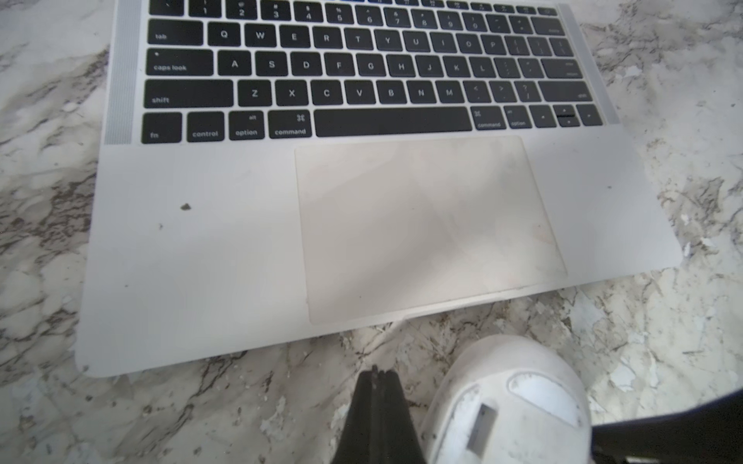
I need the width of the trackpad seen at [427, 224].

86 mm

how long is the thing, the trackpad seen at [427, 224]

139 mm

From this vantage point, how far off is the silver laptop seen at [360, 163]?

142 mm

